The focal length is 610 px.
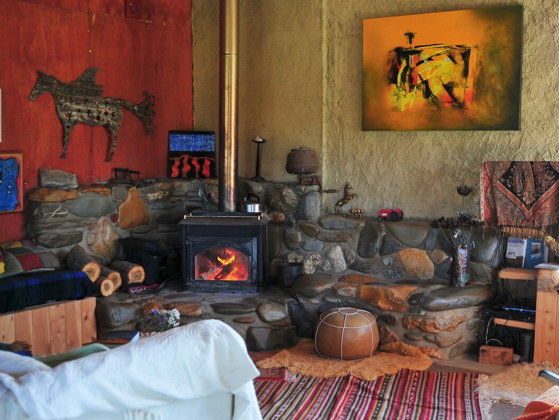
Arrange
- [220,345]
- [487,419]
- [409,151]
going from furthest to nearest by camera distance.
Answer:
[409,151] > [487,419] > [220,345]

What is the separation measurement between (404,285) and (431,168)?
0.98 metres

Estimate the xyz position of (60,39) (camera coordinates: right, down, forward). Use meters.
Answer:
(-1.71, -1.33, 4.78)

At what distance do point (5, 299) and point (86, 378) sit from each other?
101 inches

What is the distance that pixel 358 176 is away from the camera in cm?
511

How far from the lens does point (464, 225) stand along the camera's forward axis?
4.53 m

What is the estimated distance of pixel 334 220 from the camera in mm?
5012

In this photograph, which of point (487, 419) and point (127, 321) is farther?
point (127, 321)

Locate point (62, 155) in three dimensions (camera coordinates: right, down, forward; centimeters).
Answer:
(-173, -43, 487)

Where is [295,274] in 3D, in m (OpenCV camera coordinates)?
(0.13, 0.52, 4.91)

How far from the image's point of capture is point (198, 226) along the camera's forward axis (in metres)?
4.80

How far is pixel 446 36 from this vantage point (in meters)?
4.63

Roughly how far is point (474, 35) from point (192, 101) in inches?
103

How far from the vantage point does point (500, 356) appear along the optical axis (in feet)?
13.8

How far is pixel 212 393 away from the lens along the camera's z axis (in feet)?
6.39

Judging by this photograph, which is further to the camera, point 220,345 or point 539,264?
point 539,264

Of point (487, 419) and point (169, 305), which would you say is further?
point (169, 305)

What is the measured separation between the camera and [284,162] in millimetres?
5309

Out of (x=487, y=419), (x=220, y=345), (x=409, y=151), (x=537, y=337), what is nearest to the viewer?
(x=220, y=345)

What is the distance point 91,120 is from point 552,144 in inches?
141

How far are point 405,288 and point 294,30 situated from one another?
235 centimetres

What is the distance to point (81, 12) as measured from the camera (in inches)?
193

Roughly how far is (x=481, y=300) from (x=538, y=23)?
79.8 inches
